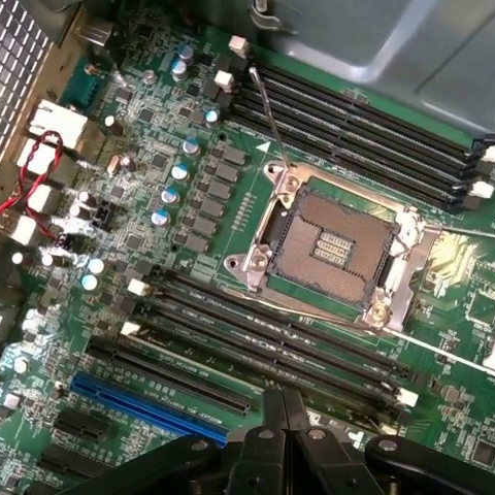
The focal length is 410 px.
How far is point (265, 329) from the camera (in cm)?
22.0
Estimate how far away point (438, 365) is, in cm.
22.3
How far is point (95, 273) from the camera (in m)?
0.21
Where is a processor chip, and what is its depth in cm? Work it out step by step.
Pixel: (333, 246)
Edges: (285, 229), (382, 267)
Size in pixels = √((382 - 285)² + (267 - 229)²) = 104 px
Physical size ≈ 5.7 cm
Distance = focal length × physical size / size in pixels = 410 × 5.7 / 104 = 22.5 cm
